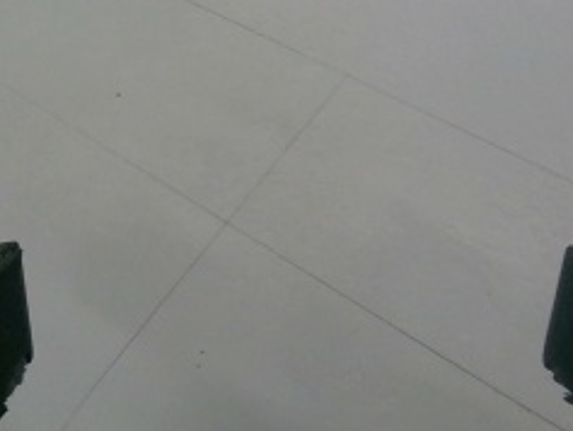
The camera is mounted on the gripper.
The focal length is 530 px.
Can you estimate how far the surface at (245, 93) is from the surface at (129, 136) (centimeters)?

5.6 cm

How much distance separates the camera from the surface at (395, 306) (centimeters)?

19.6 cm

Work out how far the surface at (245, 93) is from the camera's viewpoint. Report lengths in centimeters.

24.1 cm

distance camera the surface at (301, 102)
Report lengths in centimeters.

23.9 cm

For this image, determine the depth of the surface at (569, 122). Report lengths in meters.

0.239 m

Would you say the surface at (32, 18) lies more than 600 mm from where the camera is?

no

